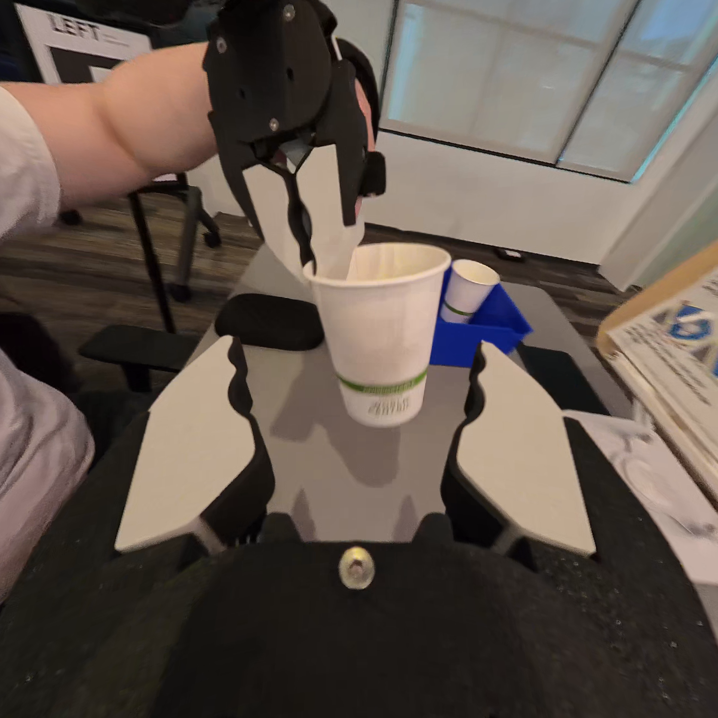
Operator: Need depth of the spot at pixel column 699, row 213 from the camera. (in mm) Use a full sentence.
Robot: Relative to the camera, the spot at pixel column 699, row 213 sits at a depth of 2434 mm.
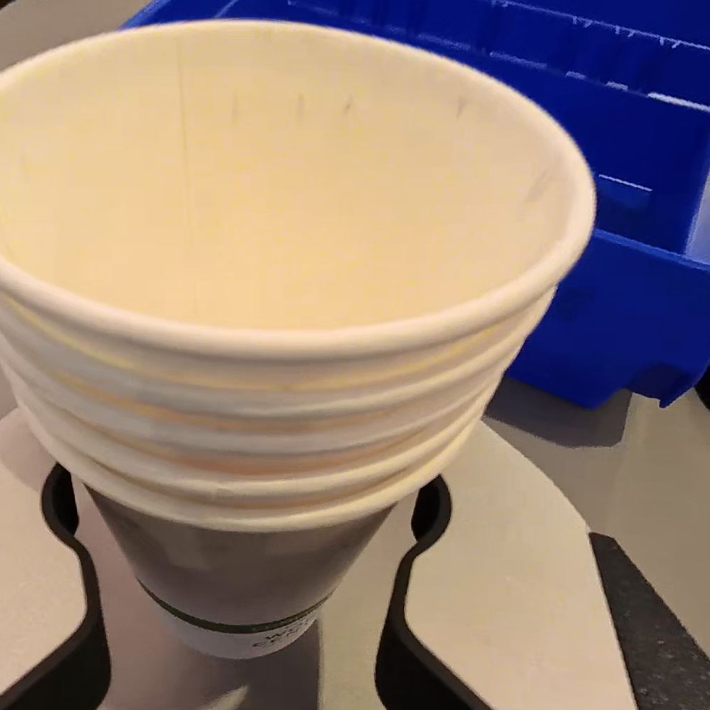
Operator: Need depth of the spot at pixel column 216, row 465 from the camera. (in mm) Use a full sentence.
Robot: Relative to the camera, the spot at pixel column 216, row 465 sits at a depth of 66 mm.
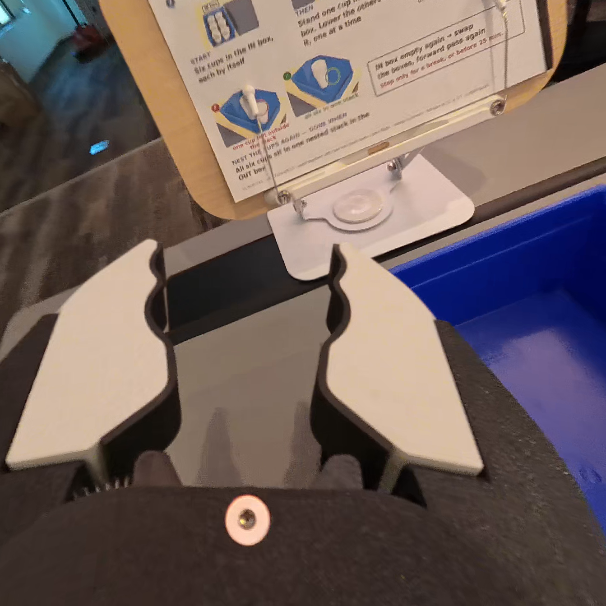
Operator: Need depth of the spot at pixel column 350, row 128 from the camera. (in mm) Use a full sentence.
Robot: Relative to the camera, the spot at pixel column 350, row 128 sits at a depth of 305 mm.
